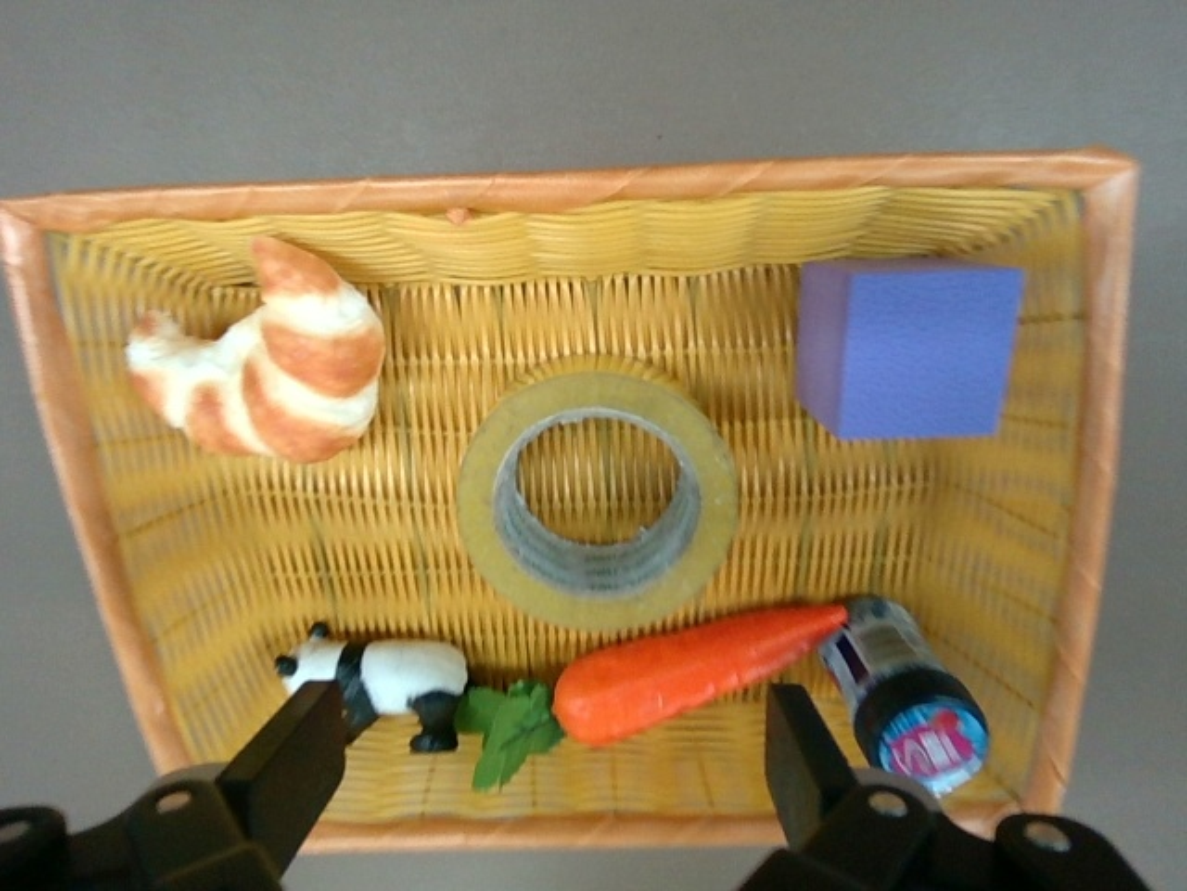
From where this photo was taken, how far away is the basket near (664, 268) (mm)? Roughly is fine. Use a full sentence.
The z-distance from the camera to the basket near (664, 268) is 304 mm.
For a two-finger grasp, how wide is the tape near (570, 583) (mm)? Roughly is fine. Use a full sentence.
The span of the tape near (570, 583) from edge to edge is 111 mm.
